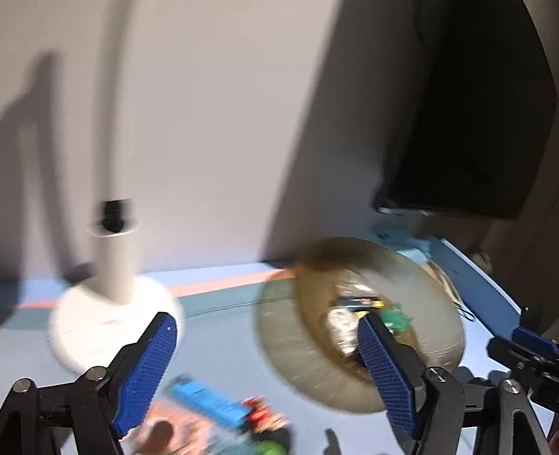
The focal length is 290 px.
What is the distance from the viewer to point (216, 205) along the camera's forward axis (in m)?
0.37

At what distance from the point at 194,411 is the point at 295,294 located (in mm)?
167

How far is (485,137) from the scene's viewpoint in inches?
16.35

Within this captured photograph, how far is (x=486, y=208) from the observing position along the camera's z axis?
572 millimetres

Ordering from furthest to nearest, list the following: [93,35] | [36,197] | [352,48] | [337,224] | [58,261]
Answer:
1. [337,224]
2. [352,48]
3. [58,261]
4. [36,197]
5. [93,35]

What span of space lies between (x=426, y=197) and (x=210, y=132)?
0.33 meters

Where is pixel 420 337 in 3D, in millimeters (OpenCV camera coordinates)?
(221, 167, 380)

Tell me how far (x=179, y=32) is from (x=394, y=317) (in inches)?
18.47

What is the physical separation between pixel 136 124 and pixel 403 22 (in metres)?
0.42

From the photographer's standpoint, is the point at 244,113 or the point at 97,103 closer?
the point at 97,103

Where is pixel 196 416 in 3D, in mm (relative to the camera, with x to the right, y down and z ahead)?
(-71, 163, 200)

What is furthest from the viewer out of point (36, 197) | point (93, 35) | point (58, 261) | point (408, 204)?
point (408, 204)

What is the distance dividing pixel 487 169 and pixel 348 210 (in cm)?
33.3

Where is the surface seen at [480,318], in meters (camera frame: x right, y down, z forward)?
(0.442, 0.190, 0.486)

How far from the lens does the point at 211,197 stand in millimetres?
364

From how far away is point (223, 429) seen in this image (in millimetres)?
212

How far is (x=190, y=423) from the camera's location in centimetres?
19.2

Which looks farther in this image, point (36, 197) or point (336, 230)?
point (336, 230)

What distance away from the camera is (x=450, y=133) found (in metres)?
0.36

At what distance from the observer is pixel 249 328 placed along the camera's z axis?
1.079 ft

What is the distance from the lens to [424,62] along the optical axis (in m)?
0.29

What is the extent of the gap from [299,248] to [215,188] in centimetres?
20.2

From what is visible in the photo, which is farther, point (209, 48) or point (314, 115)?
point (314, 115)
